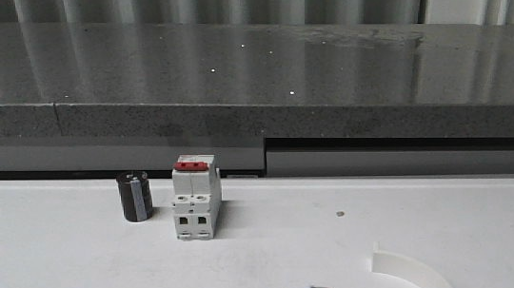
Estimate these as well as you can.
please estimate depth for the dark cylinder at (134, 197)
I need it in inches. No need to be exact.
19 in.
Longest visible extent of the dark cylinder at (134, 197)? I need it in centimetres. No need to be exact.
5 cm.
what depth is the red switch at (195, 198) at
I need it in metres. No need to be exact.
0.44 m.
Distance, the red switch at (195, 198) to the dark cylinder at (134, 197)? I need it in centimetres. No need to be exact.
8 cm.
